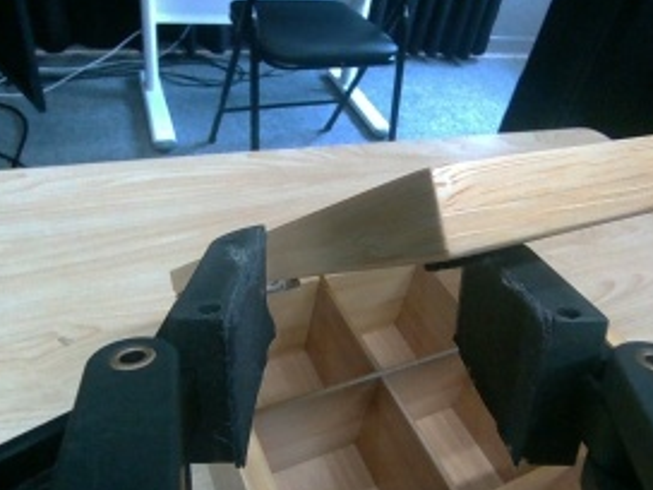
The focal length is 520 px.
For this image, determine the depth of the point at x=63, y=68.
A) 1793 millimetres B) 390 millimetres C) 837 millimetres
A
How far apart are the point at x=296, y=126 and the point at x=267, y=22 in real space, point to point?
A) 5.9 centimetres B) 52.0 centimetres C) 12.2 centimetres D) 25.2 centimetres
B
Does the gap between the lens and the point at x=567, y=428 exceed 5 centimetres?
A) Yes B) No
A
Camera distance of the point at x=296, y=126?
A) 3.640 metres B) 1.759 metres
B
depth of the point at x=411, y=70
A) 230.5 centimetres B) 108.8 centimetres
A
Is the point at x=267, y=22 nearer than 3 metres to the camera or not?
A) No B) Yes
B
